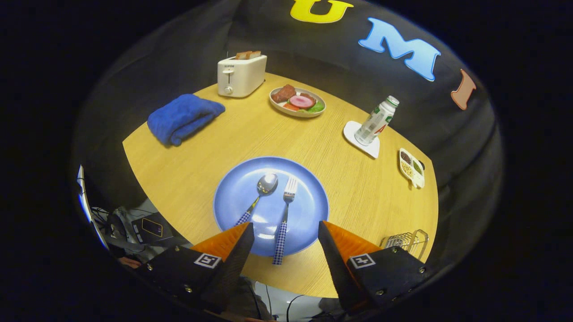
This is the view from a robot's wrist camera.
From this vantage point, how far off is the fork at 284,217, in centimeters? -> The fork at 284,217 sits about 24.4 cm away.
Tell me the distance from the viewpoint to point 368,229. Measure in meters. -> Roughly 0.265 m.
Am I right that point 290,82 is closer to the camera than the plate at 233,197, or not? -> Nope
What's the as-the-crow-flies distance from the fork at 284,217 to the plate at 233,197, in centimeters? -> Estimated: 10.0 cm.
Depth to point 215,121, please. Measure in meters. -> Roughly 0.362 m.
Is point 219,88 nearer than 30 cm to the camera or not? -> Nope
